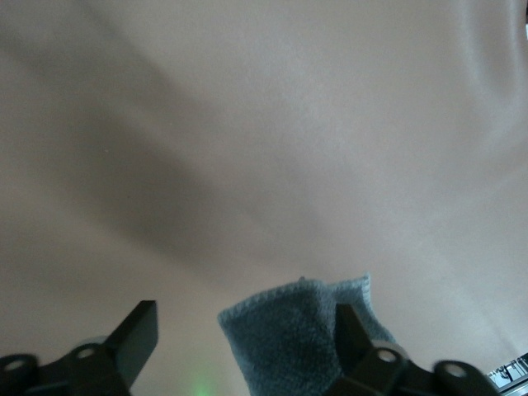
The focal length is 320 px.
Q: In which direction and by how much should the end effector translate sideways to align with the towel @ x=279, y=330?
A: 1.7 cm right, roughly.
